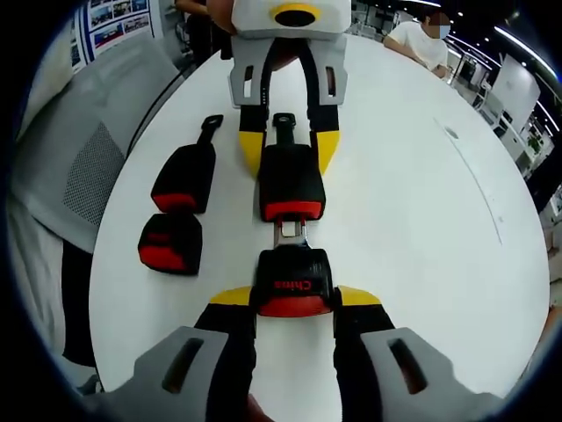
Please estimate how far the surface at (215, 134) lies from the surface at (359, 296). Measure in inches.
approx 9.2 inches

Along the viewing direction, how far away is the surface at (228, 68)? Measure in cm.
The depth is 35.4 centimeters.

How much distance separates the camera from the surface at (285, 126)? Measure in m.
0.193 meters.

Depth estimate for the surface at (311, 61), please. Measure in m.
The depth is 0.114 meters.

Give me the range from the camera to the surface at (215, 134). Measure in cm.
Its depth is about 21.5 centimeters.

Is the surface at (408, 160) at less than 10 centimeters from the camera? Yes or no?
no

